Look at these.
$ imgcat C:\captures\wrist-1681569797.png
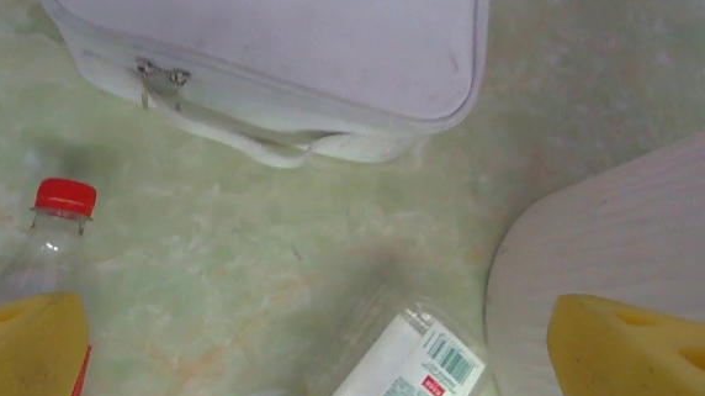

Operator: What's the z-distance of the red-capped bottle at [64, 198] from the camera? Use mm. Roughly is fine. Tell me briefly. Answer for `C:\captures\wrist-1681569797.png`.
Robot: Somewhere near 259 mm.
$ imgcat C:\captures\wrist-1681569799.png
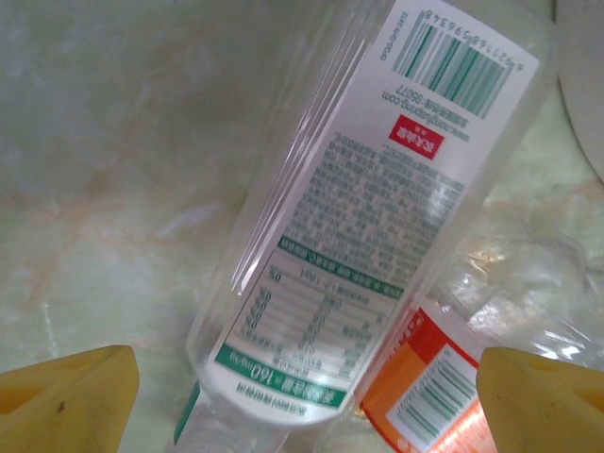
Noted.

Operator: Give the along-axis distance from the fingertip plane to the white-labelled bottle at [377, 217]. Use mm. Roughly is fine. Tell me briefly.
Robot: Close to 14 mm.
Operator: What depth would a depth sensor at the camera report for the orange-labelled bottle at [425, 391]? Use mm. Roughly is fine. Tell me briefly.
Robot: The camera is 123 mm from the orange-labelled bottle at [425, 391].
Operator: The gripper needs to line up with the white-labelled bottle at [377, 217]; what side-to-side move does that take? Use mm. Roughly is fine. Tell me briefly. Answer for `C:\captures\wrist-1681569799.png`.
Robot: It's 18 mm to the right.
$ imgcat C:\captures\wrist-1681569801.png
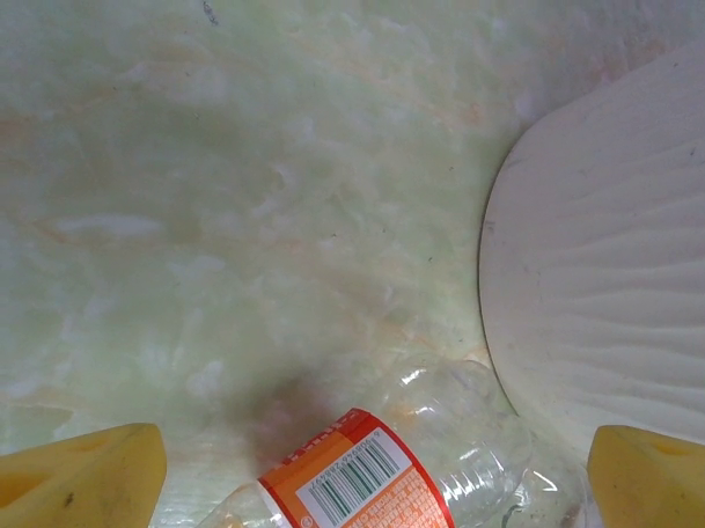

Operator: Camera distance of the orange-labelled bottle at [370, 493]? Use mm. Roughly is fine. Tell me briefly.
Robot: Roughly 134 mm.
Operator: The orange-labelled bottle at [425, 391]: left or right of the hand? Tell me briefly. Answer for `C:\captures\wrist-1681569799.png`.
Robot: Right, as far as I can tell.
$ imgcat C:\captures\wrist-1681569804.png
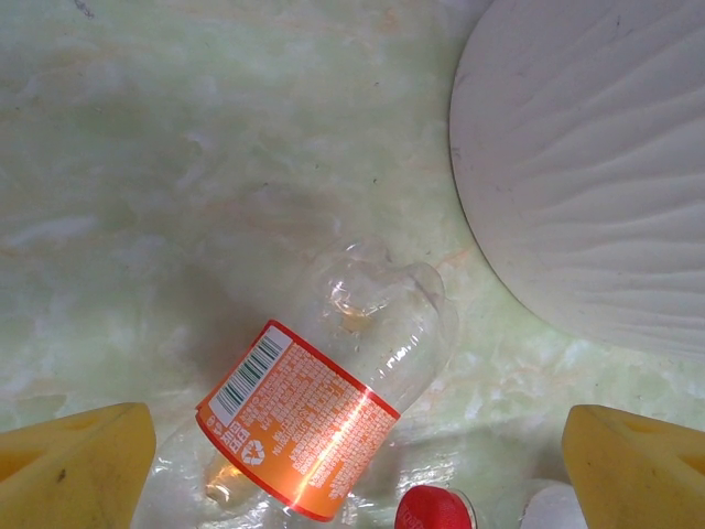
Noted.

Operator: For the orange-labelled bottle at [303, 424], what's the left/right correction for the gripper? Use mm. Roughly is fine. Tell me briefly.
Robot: Just about 16 mm to the left.
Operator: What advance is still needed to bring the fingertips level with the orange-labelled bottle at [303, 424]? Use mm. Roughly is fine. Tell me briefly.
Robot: 20 mm or so.
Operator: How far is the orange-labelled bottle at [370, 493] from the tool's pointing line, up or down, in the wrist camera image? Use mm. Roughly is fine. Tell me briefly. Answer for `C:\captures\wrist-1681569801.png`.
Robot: 49 mm down in the wrist view.
